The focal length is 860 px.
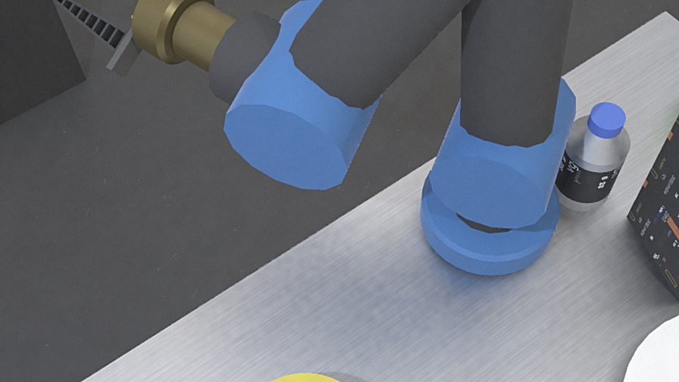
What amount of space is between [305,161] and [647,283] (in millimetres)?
360

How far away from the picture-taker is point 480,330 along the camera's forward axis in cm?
76.4

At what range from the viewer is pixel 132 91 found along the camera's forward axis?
5.694 ft

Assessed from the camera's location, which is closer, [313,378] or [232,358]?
[313,378]

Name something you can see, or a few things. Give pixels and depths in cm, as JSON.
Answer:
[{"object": "bottle", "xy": [592, 158], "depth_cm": 75.9}]

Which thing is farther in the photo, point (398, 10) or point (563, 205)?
point (563, 205)

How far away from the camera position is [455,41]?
1.79 m

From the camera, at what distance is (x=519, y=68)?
591mm

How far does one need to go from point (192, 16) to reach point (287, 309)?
0.28 m

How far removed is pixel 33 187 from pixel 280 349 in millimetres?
1015

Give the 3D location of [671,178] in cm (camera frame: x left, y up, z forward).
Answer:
(-27.9, 1.1, 72.5)

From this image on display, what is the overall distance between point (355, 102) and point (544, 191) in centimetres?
17.4

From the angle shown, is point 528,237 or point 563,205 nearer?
point 528,237

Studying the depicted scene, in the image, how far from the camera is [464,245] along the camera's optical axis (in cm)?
77.0

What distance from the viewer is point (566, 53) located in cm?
176.3

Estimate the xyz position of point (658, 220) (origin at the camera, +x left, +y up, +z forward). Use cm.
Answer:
(-28.3, -2.6, 76.5)

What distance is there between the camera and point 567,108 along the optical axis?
27.91 inches

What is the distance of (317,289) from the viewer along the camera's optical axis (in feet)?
2.59
